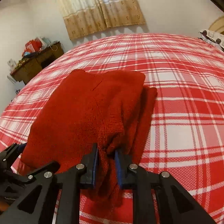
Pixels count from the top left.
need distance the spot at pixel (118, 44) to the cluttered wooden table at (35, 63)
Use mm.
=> It's about 1634 millimetres.
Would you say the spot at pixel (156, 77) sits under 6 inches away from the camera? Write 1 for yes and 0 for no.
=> 0
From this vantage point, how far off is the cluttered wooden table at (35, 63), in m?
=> Maybe 1.354 metres.
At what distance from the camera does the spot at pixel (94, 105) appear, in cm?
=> Depth: 14.4 centimetres.
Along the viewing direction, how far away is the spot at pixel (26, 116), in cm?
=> That's 28.0 centimetres.
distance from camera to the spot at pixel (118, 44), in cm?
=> Roughly 58.3 centimetres.
